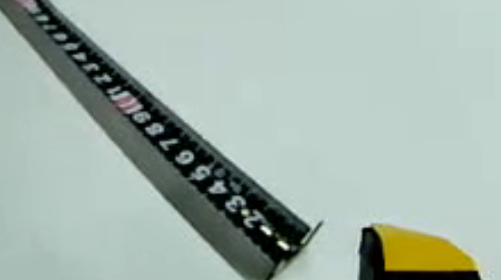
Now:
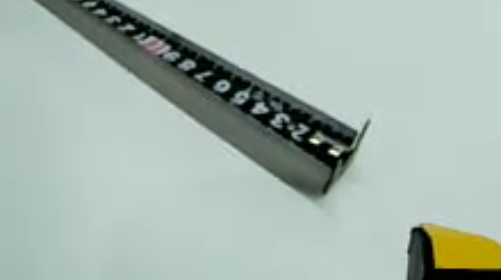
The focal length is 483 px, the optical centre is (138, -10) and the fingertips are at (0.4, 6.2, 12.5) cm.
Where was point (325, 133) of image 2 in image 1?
[276, 224]
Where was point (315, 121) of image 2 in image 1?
[269, 210]
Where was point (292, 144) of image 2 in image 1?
[242, 231]
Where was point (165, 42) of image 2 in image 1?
[137, 99]
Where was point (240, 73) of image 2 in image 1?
[205, 146]
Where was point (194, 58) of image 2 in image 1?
[163, 122]
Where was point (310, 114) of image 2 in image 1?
[266, 202]
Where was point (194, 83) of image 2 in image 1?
[157, 150]
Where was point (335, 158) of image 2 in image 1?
[283, 252]
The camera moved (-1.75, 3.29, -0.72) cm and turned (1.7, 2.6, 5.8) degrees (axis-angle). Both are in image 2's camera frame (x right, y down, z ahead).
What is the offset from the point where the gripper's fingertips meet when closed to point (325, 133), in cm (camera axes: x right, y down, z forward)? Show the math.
Match in image 1: (276, 224)
Lens distortion: too large to triangulate
Depth: about 17.0 cm
Right of the camera: about 7.2 cm
Down from the camera: about 5.5 cm
From the fingertips = (right, down, depth) - fingertips = (7.2, 5.5, 17.0) - (0.4, 6.2, 12.5) = (6.8, -0.7, 4.5) cm
Between the fingers? no
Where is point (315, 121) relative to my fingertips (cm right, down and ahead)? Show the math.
Match in image 1: (269, 210)
Lens distortion: too large to triangulate
Depth: about 17.5 cm
Right of the camera: about 6.9 cm
Down from the camera: about 5.1 cm
From the fingertips = (right, down, depth) - fingertips = (6.9, 5.1, 17.5) - (0.4, 6.2, 12.5) = (6.5, -1.1, 5.0) cm
Between the fingers? no
